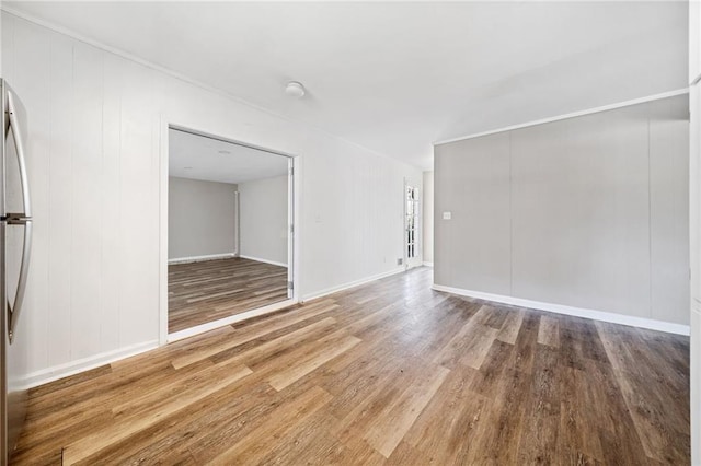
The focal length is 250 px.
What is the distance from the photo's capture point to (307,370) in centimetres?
198

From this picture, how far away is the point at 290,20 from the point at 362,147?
2.97m

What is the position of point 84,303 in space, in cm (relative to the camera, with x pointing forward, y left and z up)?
(196, 208, -55)

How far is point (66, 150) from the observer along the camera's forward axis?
1.87 m

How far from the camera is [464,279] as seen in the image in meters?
4.09

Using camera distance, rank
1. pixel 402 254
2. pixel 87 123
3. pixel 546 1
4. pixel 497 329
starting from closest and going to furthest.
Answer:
pixel 546 1 < pixel 87 123 < pixel 497 329 < pixel 402 254

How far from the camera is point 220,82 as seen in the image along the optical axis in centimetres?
253

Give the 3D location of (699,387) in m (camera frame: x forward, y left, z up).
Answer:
(0.96, -1.34, -0.60)

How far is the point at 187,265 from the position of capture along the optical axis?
6.63 metres

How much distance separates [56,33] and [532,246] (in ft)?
17.2

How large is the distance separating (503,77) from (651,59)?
116 centimetres

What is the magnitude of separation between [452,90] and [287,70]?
5.61 feet

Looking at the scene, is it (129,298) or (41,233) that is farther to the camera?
(129,298)

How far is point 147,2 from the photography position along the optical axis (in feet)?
5.44

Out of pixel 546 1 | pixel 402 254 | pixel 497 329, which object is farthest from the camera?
pixel 402 254

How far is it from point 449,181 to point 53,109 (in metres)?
4.54

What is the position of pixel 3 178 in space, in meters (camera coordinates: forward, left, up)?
(1.09, 1.51, 0.24)

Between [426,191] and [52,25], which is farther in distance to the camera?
[426,191]

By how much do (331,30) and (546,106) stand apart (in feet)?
9.04

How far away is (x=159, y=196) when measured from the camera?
7.57 feet

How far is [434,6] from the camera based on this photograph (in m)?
1.64

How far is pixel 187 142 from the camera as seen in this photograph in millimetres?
4246

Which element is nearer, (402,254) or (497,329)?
(497,329)
